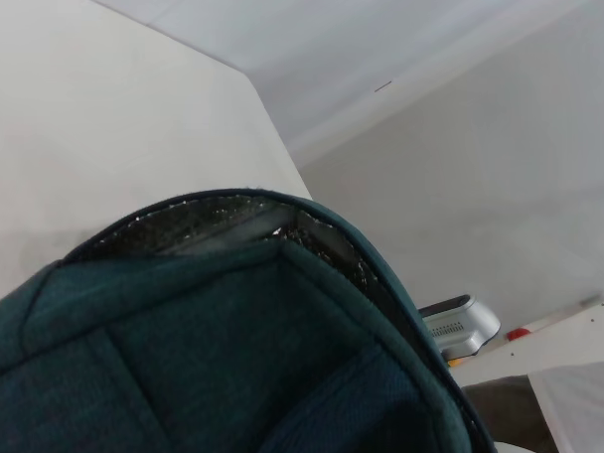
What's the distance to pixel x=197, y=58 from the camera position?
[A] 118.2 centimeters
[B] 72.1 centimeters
[B]
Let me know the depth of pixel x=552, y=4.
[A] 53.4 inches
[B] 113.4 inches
[A]
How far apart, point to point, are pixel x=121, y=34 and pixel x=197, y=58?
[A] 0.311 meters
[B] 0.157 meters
[B]
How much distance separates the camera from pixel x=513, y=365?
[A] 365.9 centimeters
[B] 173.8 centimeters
[B]
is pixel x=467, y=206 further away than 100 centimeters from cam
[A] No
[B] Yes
[B]
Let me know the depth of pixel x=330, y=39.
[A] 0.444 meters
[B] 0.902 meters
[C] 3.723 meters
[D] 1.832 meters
[B]
